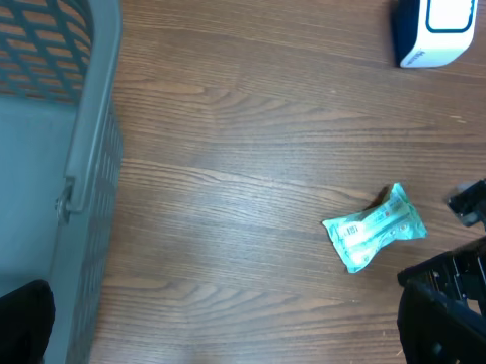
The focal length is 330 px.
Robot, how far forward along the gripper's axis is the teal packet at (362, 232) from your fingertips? 32.0cm
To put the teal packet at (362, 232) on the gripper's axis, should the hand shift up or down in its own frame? down
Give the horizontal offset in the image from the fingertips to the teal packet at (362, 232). 20.2cm to the right
